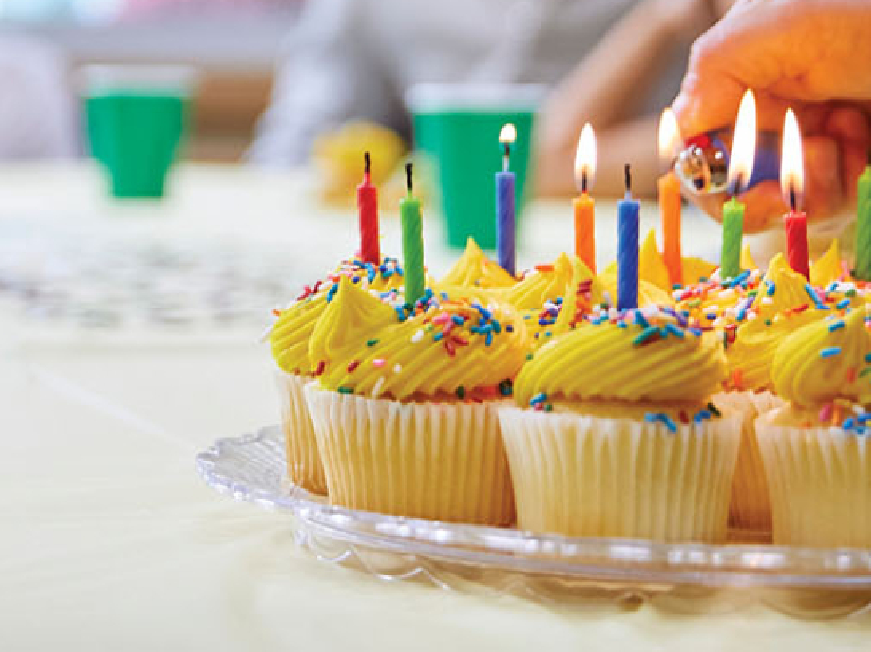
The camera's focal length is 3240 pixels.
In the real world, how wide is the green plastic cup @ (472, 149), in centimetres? That'd be about 8.6 centimetres.
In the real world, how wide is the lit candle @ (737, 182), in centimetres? That'd be about 0.6 centimetres.
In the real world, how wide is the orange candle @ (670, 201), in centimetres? That'd be about 0.6 centimetres.
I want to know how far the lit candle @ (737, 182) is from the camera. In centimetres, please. Roughly 97.7 centimetres.
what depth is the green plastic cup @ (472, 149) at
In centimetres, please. Approximately 172.3 centimetres.
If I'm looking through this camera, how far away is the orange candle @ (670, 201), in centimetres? Somewhere near 98.5 centimetres.
